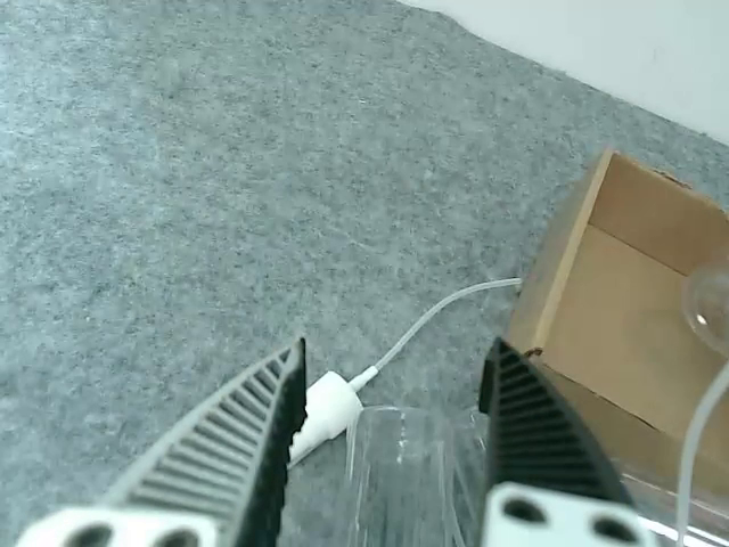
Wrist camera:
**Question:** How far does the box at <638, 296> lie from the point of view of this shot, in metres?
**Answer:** 0.275

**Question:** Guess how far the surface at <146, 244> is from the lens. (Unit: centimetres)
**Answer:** 23.8

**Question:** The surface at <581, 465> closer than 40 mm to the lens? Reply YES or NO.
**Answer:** NO

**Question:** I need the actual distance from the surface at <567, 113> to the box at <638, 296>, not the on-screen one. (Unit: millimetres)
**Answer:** 128

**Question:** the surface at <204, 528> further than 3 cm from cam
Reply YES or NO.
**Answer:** YES

